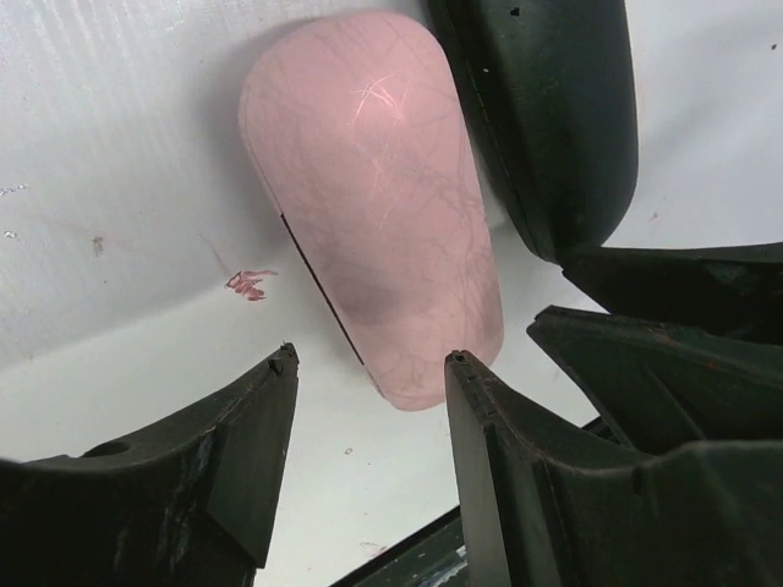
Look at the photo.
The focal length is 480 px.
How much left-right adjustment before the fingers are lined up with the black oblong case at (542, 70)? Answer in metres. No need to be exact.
Something like 0.05 metres to the right.
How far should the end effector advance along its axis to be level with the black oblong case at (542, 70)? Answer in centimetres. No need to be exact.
Still 7 centimetres.
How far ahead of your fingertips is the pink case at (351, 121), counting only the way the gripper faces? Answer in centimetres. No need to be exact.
4 centimetres along the approach axis.
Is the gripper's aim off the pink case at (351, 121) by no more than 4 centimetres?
No
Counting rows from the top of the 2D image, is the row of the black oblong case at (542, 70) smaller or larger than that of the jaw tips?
The row number is smaller for the black oblong case at (542, 70).
